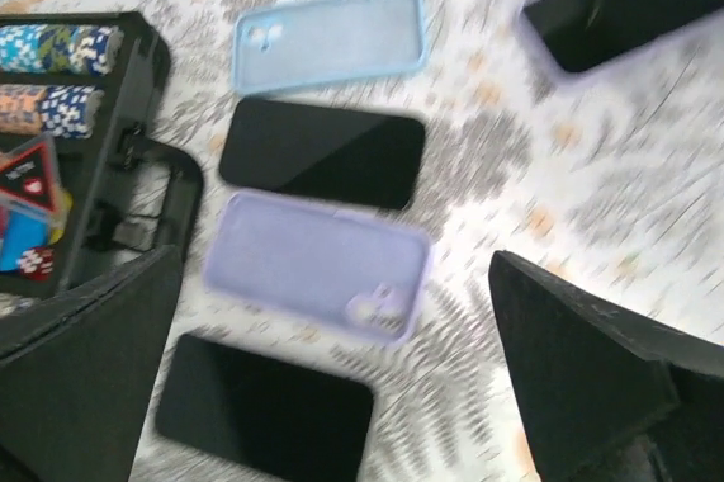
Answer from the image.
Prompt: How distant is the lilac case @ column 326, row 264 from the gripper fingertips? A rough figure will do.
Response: The lilac case @ column 326, row 264 is located 22 cm from the end effector's fingertips.

